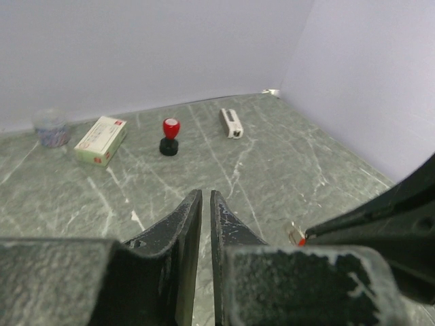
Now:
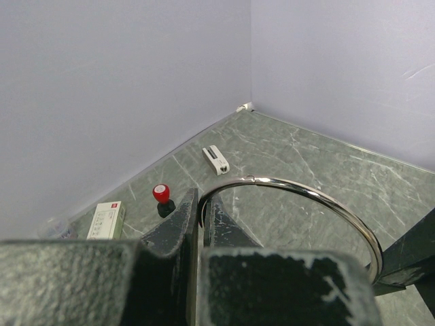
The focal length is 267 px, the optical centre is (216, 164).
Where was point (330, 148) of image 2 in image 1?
[343, 155]
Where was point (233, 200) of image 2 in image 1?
[236, 164]
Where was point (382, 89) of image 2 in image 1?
[415, 115]
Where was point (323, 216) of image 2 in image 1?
[320, 209]
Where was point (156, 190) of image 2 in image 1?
[167, 122]
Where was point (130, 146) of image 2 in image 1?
[153, 77]
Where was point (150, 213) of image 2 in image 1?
[150, 146]
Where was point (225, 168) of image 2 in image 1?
[238, 132]
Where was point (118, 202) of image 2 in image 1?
[123, 122]
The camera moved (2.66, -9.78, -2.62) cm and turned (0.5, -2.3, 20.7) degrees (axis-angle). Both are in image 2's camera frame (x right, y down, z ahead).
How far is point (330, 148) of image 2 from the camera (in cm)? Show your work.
Same point in image 1: (343, 155)
Lens distortion: small
With the camera's turn undone = (343, 155) rotated by (-0.5, 2.3, -20.7) degrees = (345, 110)
Disparity in y = 110 − 148 = -38 px
Pixels from centre = 110 − 164 = -54 px
Depth = (focal length × move down − pixels from centre × move ahead) / disparity = (267 × (-9.78) − (-54) × (-2.62)) / (-38) = (-2611.26 − 141.48) / (-38) = -2752.74 / (-38) = 72.4 cm
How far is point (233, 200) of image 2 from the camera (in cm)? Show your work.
Same point in image 1: (236, 164)
Lens distortion: small
With the camera's turn undone = (236, 164) rotated by (-0.5, 2.3, -20.7) degrees = (246, 157)
Disparity in y = 157 − 200 = -43 px
Pixels from centre = 157 − 164 = -7 px
Depth = (focal length × move down − pixels from centre × move ahead) / disparity = (267 × (-9.78) − (-7) × (-2.62)) / (-43) = (-2611.26 − 18.34) / (-43) = -2629.6 / (-43) = 61.2 cm
